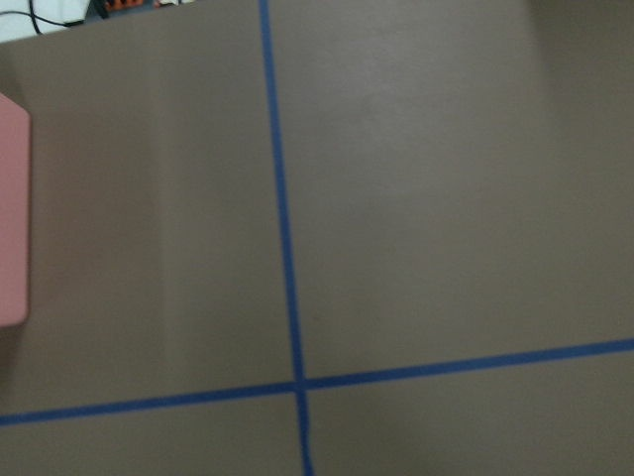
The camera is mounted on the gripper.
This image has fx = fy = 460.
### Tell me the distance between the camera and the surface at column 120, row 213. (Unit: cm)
45.6cm

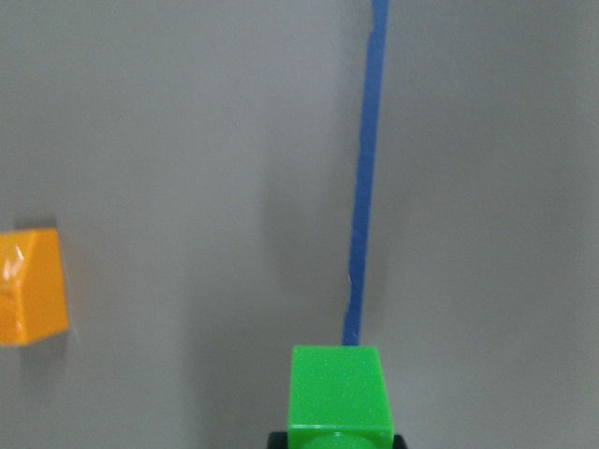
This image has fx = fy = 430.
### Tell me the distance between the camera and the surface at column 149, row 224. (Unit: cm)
27.3cm

